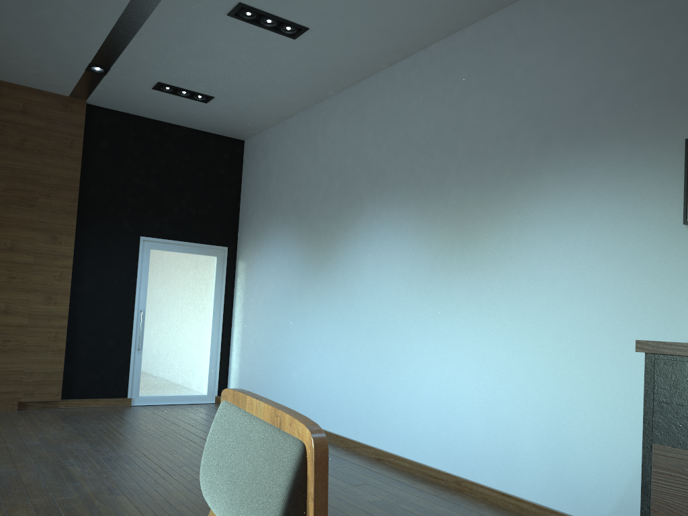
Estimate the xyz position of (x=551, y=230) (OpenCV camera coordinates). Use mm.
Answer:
(1417, -373, 4055)

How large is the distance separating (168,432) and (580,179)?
179 inches

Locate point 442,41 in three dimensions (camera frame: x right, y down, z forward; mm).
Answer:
(851, -2106, 5146)

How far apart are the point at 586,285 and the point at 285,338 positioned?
13.1ft

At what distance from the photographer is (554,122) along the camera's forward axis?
4.11 meters

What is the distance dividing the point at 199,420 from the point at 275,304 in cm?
163

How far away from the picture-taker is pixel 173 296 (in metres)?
7.91

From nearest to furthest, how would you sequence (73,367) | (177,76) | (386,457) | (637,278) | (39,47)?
(637,278), (386,457), (39,47), (177,76), (73,367)

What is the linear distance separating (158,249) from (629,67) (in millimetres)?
5923

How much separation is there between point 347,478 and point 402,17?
3.72 meters

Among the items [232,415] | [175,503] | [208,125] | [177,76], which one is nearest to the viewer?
[232,415]

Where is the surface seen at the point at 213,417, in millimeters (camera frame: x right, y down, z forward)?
(-1551, 1568, 7066)

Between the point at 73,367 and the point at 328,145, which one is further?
the point at 73,367

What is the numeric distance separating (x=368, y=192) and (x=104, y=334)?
387 cm

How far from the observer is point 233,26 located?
5138mm

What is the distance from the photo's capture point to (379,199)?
5.71m

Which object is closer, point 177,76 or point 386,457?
point 386,457

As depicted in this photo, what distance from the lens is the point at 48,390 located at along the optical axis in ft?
22.8

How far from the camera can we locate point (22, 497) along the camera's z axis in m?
3.78

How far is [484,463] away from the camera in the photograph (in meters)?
4.38

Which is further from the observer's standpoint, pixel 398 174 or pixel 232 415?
pixel 398 174

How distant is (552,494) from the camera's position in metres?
3.89

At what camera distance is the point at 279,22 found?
16.6ft
